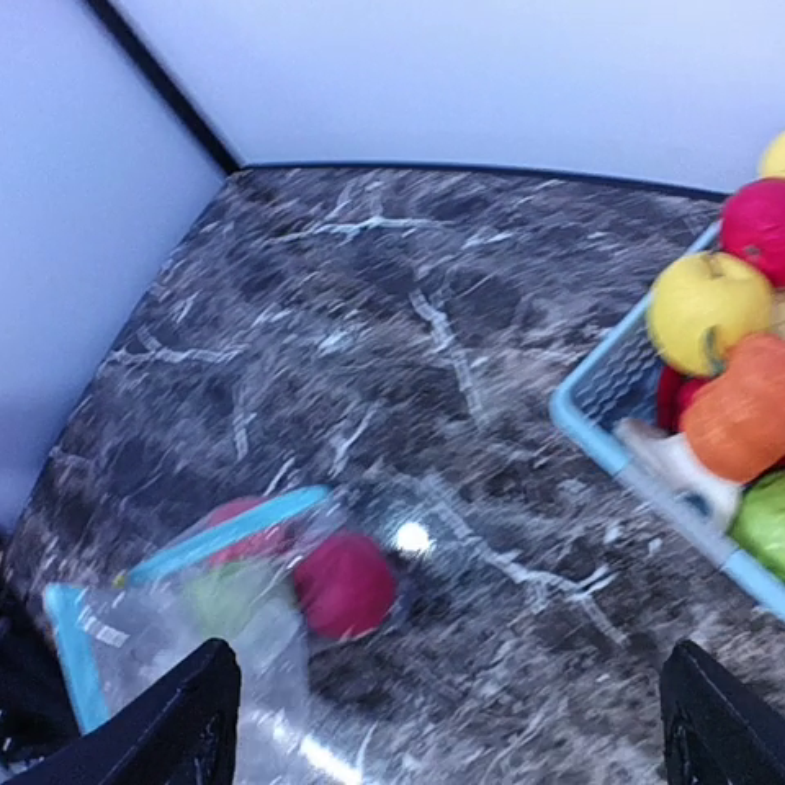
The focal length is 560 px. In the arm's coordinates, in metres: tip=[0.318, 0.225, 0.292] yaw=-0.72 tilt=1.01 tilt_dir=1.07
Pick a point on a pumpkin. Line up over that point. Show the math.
Pumpkin: pixel (746, 417)
Spot straight below the gripper: (594, 678)
Gap right in the image ≈ 0.097 m
Gap up in the image ≈ 0.109 m
Image right, in the arm's axes = (cos(yaw), sin(yaw)) = (cos(-0.72), sin(-0.72)) = (0.752, -0.659)
Image up, in the arm's axes = (-sin(yaw), cos(yaw)) = (0.659, 0.752)
Move = gap right × image right + gap up × image up = 0.097 × (0.752, -0.659) + 0.109 × (0.659, 0.752) = (0.145, 0.018) m
New position = tip + move = (0.318, 0.225) + (0.145, 0.018) = (0.463, 0.243) m
Distance to move = √(0.145² + 0.018²) = 0.146 m
Lined up before the move (within 0.02 m)? 0.146 ≥ 0.02, so no
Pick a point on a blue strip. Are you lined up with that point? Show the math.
Blue strip: pixel (270, 514)
Spot straight below the gripper: (594, 678)
Gap right in the image ≈ -0.153 m
Gap up in the image ≈ 0.088 m
Image right, in the arm's axes = (cos(yaw), sin(yaw)) = (cos(-0.72), sin(-0.72)) = (0.752, -0.659)
Image up, in the arm's axes = (-sin(yaw), cos(yaw)) = (0.659, 0.752)
Move = gap right × image right + gap up × image up = -0.153 × (0.752, -0.659) + 0.088 × (0.659, 0.752) = (-0.057, 0.167) m
New position = tip + move = (0.318, 0.225) + (-0.057, 0.167) = (0.261, 0.392) m
Distance to move = √((-0.057)² + 0.167²) = 0.176 m
Lined up (within 0.02 m)? 0.176 ≥ 0.02, so no
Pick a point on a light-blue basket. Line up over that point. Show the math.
Light-blue basket: pixel (612, 388)
Spot straight below the gripper: (594, 678)
Gap right in the image ≈ 0.034 m
Gap up in the image ≈ 0.187 m
Image right, in the arm's axes = (cos(yaw), sin(yaw)) = (cos(-0.72), sin(-0.72)) = (0.752, -0.659)
Image up, in the arm's axes = (-sin(yaw), cos(yaw)) = (0.659, 0.752)
Move = gap right × image right + gap up × image up = 0.034 × (0.752, -0.659) + 0.187 × (0.659, 0.752) = (0.149, 0.118) m
New position = tip + move = (0.318, 0.225) + (0.149, 0.118) = (0.467, 0.343) m
Distance to move = √(0.149² + 0.118²) = 0.190 m
Lined up before the move (within 0.02 m)? 0.190 ≥ 0.02, so no
